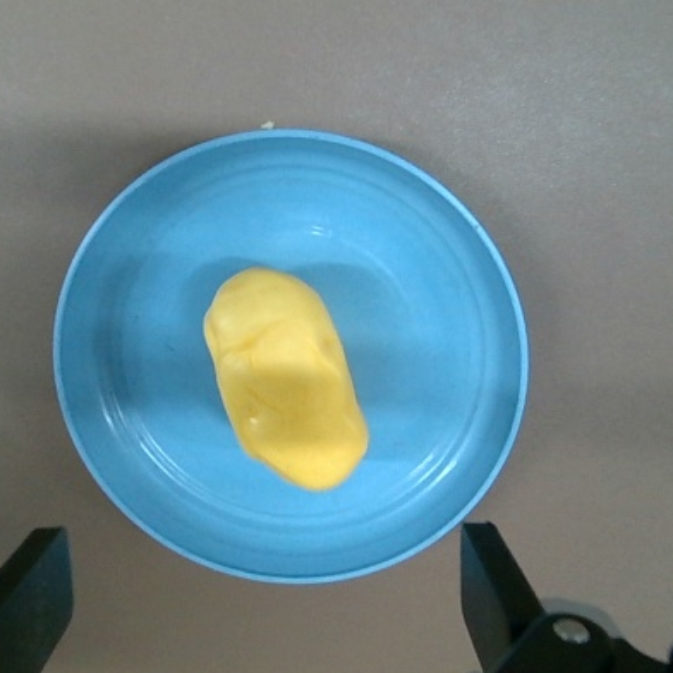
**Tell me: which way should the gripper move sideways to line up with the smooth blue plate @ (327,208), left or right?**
Right.

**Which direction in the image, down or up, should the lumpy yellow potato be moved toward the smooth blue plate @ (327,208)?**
Up.

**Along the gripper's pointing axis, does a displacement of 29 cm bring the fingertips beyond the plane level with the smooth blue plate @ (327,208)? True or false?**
True.

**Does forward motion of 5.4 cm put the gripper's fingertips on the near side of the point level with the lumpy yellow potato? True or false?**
True.

